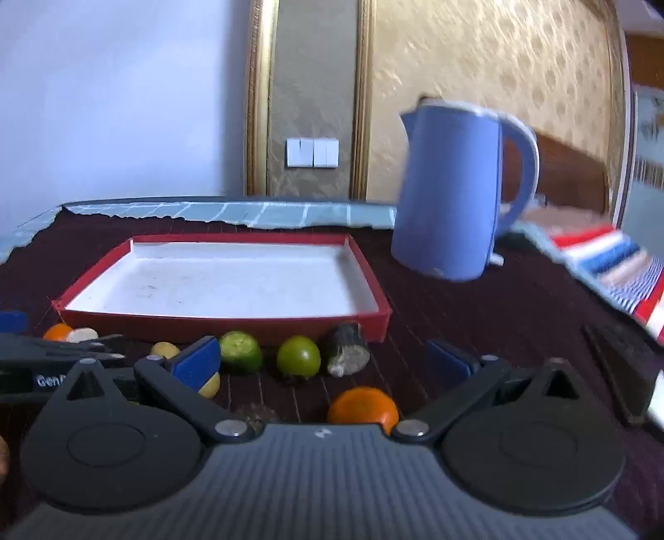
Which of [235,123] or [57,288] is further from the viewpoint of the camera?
[235,123]

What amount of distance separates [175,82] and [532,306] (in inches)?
44.41

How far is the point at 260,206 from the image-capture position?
23.77 inches

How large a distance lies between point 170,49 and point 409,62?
33.89 inches

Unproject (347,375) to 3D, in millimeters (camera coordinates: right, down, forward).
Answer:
(20, 88, 231)

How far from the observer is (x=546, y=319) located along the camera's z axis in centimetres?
28.1

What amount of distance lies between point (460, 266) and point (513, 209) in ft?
0.397

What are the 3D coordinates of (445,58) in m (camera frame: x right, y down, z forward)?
(0.493, -0.814, 0.971)

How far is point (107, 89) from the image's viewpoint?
2.522 feet

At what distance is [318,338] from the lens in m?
0.255

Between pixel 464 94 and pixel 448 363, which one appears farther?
pixel 464 94

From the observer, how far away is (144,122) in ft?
2.840

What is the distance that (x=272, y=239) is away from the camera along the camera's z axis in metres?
0.410

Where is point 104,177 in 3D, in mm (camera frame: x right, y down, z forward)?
(-798, -310, 901)

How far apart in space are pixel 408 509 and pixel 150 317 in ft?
0.873

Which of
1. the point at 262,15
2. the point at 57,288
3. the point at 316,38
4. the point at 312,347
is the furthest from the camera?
the point at 316,38

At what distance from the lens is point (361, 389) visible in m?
0.185

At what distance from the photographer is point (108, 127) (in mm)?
830

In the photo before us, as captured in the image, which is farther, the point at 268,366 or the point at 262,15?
the point at 262,15

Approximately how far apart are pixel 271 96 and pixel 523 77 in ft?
4.020

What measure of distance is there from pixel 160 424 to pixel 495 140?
43.3cm

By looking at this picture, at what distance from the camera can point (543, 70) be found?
1.079 m

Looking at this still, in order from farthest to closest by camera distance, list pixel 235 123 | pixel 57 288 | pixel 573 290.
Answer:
1. pixel 235 123
2. pixel 573 290
3. pixel 57 288
